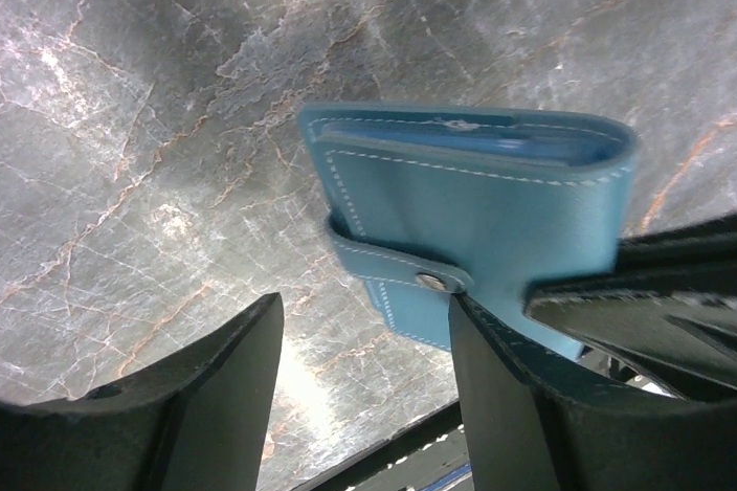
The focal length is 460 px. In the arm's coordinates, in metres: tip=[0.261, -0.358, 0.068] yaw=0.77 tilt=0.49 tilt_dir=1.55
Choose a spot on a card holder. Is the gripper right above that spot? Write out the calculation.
Card holder: pixel (476, 193)
Going straight down, the gripper lands at: (319, 227)
Offset right in the picture ≈ 0.015 m
Offset up in the picture ≈ 0.051 m
Picture right, in the arm's axes = (cos(yaw), sin(yaw)) = (cos(0.77), sin(0.77)) = (0.718, 0.696)
Picture up, in the arm's axes = (-sin(yaw), cos(yaw)) = (-0.696, 0.718)
Move = offset right × picture right + offset up × picture up = 0.015 × (0.718, 0.696) + 0.051 × (-0.696, 0.718) = (-0.025, 0.047) m
Goal = tip + move = (0.261, -0.358) + (-0.025, 0.047) = (0.236, -0.311) m
Distance to move = √((-0.025)² + 0.047²) = 0.053 m
Lined up (within 0.02 m)? 0.053 ≥ 0.02, so no
